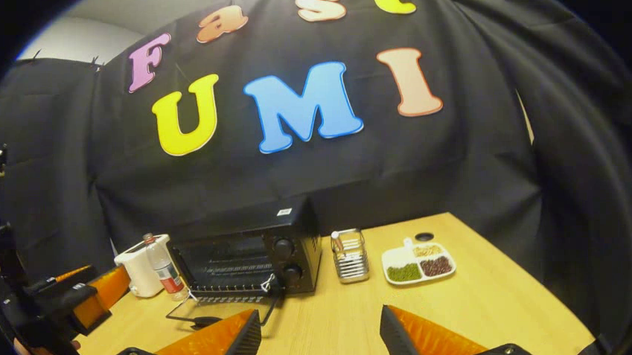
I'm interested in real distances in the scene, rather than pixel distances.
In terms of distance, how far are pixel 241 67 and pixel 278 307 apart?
2.764 ft

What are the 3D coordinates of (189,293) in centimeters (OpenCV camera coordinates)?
(-32.7, 32.0, 47.7)

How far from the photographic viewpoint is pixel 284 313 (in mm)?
388

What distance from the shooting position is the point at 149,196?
2.659ft

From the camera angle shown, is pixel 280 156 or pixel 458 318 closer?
pixel 458 318

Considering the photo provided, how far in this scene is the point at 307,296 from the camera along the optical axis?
438 mm

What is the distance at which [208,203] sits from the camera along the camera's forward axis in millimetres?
794

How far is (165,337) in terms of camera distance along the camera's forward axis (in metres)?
0.32

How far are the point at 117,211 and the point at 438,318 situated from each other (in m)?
1.24

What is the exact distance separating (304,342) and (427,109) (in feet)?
2.58

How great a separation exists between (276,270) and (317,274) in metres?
0.13

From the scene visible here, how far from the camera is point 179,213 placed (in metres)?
0.81

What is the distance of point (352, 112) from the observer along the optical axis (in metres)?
0.72

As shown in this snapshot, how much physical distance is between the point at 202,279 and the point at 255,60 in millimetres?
798

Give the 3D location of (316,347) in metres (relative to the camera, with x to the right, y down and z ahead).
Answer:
(0.000, 0.290, 0.278)

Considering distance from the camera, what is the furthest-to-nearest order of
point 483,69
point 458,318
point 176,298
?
1. point 483,69
2. point 176,298
3. point 458,318

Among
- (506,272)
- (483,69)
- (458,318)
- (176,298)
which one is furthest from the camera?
(483,69)

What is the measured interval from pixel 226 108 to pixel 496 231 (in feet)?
3.46

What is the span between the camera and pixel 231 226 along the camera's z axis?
497 millimetres

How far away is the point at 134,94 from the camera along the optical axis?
30.67 inches

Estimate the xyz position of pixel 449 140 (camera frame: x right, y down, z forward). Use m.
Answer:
(0.433, -0.154, 0.694)

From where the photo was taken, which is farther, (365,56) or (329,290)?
(365,56)

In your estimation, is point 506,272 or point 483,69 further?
point 483,69
